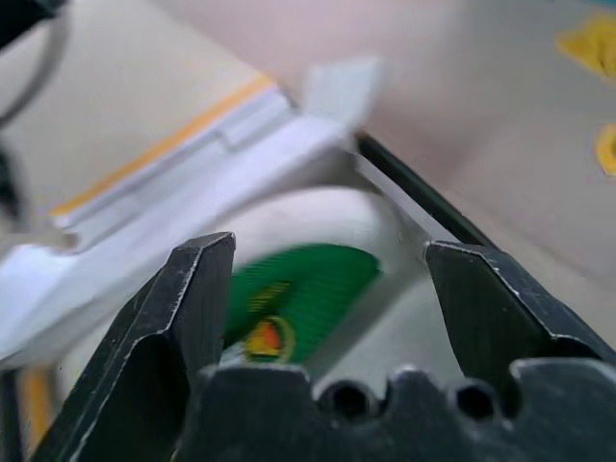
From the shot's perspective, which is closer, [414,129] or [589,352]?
[589,352]

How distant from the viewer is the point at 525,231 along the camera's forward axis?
14.2 centimetres

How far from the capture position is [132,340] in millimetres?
57

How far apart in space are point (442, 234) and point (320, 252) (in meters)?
0.05

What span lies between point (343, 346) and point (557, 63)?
0.545ft

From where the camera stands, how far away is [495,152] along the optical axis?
161mm

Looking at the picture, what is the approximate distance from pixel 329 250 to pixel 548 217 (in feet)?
0.28

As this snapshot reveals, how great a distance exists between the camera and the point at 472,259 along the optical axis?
0.255ft

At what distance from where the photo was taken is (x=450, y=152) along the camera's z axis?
16.6 centimetres

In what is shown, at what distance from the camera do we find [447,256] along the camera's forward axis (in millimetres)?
90

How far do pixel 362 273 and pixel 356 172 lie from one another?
4.9 centimetres

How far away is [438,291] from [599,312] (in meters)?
0.07

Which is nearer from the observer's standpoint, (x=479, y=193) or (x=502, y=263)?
(x=502, y=263)

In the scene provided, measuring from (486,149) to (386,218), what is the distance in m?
0.06

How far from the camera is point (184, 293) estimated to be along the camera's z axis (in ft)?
0.21

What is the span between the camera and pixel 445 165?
6.40 inches

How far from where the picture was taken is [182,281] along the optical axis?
0.07 meters

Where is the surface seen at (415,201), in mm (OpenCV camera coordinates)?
(44, -11, 148)

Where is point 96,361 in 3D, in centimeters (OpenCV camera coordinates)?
(-3.2, 2.0, 5.8)

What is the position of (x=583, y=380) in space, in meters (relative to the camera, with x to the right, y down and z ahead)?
(0.040, 0.021, 0.053)

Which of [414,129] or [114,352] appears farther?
[414,129]
